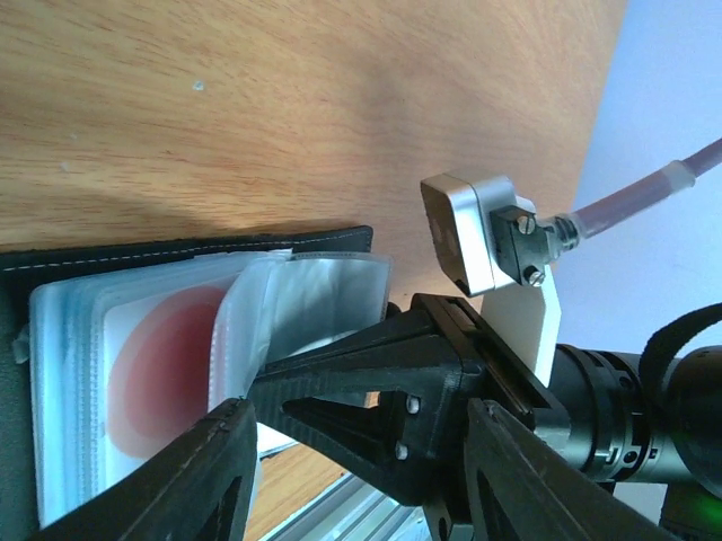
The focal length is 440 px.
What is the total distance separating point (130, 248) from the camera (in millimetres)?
124

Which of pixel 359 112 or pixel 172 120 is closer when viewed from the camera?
pixel 172 120

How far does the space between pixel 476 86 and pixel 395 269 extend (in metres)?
0.13

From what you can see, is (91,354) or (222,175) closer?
(91,354)

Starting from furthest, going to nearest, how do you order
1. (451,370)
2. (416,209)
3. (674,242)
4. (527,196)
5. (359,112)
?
1. (674,242)
2. (527,196)
3. (416,209)
4. (359,112)
5. (451,370)

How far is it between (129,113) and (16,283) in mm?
50

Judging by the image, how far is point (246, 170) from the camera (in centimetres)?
15.2

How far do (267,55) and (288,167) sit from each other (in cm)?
3.9

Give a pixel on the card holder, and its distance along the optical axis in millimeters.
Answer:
(168, 250), 132 millimeters

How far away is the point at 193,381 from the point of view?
5.21 inches

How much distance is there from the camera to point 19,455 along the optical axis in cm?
11.2

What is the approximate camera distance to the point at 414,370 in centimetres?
15.0

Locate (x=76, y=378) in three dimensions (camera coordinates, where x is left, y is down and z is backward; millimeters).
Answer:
(68, 27, -105)

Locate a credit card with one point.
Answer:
(158, 360)

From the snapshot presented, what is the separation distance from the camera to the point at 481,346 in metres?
0.17

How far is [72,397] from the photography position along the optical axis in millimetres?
107

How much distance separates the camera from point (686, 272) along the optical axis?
24.32 inches

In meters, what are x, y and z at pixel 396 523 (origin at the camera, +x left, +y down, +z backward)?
(-0.033, 0.217, -0.370)

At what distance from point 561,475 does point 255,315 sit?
0.381 feet
